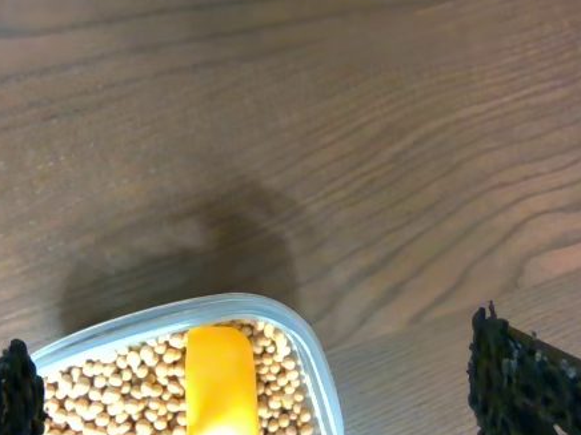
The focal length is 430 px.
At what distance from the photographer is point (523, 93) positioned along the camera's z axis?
0.31 m

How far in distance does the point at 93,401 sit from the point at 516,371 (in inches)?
7.43

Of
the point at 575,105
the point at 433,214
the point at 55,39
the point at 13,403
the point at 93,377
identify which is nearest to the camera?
the point at 13,403

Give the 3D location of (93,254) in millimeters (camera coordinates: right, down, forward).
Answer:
(-121, 23, 254)

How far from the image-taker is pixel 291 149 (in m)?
0.28

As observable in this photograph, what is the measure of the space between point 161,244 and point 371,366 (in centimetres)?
16.0

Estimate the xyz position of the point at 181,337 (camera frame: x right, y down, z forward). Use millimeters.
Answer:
(-54, 59, 210)

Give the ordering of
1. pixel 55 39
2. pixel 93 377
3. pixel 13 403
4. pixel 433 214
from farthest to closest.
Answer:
1. pixel 433 214
2. pixel 55 39
3. pixel 93 377
4. pixel 13 403

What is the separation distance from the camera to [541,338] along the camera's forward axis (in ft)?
1.06

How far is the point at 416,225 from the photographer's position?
0.30 m

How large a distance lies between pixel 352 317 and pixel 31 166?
0.22 meters

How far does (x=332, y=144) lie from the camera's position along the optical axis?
28.5 centimetres

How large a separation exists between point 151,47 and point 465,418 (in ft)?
1.06

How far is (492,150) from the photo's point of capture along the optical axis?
311 millimetres

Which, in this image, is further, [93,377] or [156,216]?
[156,216]

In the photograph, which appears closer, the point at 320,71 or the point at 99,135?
the point at 99,135

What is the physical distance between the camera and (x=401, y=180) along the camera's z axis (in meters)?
0.30

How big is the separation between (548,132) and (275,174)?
0.19m

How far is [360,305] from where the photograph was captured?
29.3cm

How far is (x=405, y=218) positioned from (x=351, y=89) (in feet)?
0.30

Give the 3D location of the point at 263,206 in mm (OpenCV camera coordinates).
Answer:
(-18, -7, 276)

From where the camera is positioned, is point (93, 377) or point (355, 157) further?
point (355, 157)

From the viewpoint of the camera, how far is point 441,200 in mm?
303
